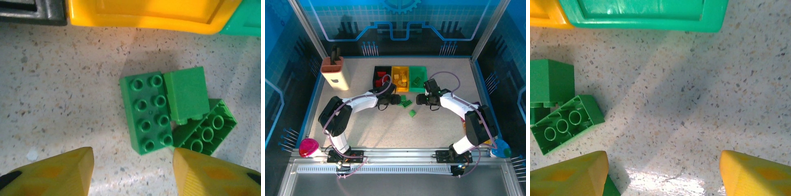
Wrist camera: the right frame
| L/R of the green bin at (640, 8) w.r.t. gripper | left |
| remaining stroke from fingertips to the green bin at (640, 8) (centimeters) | 6 |
